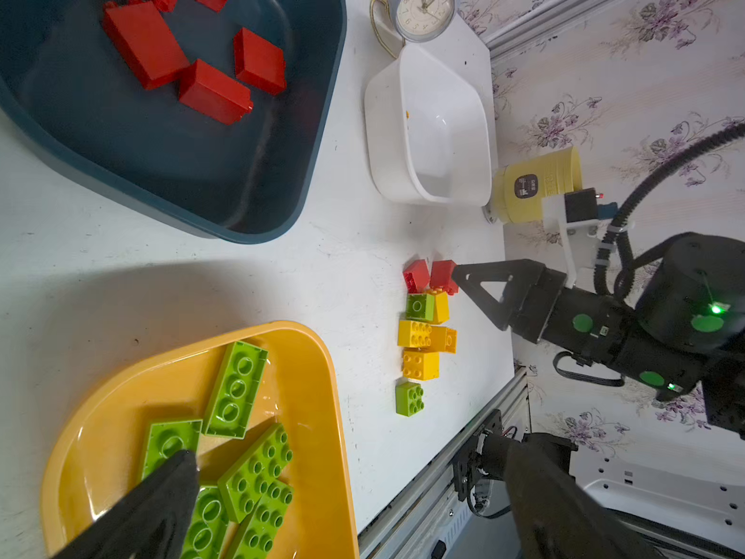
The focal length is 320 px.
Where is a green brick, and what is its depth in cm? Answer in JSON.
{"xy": [245, 481], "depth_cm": 23.0}
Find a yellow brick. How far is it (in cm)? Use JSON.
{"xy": [420, 362], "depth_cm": 41.1}
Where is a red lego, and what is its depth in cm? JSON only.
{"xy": [258, 56], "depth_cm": 26.3}
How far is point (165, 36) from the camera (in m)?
0.211
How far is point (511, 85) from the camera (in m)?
0.774
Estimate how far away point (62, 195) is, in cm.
18.5
